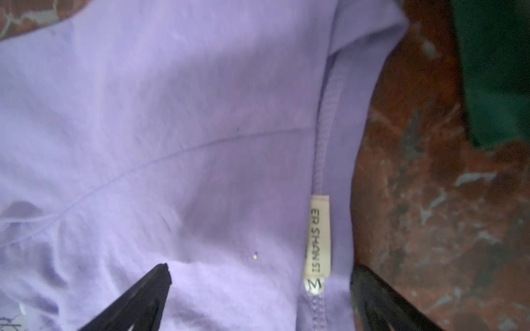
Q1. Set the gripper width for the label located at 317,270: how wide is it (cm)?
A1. about 1.1 centimeters

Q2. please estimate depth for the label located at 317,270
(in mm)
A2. about 95 millimeters

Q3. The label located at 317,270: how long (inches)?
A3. about 2.0 inches

